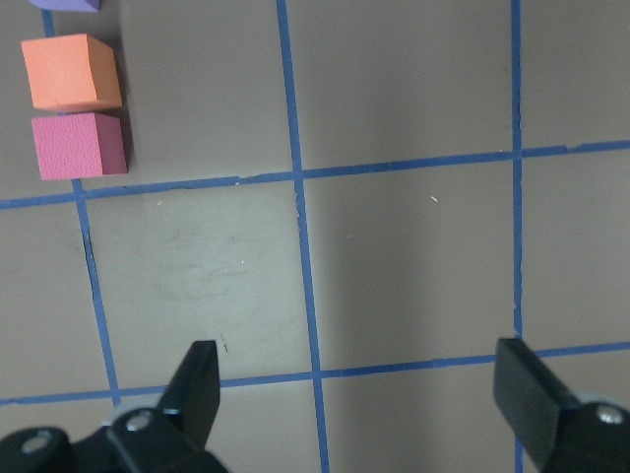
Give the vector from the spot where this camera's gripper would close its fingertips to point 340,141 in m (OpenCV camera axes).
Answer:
(0.007, -0.139, 0.337)

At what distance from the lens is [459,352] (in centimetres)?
54.4

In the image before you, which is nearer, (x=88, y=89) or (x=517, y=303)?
(x=88, y=89)

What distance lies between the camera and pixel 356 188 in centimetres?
50.6

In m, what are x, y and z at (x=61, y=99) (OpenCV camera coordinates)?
(-0.245, -0.127, 0.430)

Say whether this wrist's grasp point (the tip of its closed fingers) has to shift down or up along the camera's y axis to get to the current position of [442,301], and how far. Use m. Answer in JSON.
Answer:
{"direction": "down", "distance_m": 0.038}

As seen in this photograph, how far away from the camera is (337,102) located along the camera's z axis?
489 millimetres

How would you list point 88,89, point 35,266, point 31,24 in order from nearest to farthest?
point 88,89
point 31,24
point 35,266

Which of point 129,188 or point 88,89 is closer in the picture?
point 88,89

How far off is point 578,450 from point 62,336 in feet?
1.87

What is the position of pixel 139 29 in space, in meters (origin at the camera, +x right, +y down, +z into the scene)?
(-0.190, -0.212, 0.474)

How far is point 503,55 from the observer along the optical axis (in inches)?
19.03

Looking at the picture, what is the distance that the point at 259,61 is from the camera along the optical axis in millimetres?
480

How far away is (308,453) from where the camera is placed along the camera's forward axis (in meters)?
0.56

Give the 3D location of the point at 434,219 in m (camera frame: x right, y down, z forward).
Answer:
(0.124, -0.017, 0.514)

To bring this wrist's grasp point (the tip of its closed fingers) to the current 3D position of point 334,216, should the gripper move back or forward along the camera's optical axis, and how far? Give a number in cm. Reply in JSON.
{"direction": "forward", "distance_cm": 35.2}

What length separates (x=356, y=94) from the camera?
48.8 cm

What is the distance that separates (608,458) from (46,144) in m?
0.49

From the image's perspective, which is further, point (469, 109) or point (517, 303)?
point (517, 303)

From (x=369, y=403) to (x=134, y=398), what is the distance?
0.919 ft

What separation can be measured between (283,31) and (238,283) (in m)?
0.28

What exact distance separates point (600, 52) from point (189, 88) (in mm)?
436

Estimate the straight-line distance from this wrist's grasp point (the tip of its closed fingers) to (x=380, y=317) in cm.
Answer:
38.3

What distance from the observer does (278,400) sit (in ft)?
1.80

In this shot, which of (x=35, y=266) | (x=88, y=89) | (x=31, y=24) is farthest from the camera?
(x=35, y=266)

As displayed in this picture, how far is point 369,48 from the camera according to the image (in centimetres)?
48.0

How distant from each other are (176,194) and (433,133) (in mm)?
287
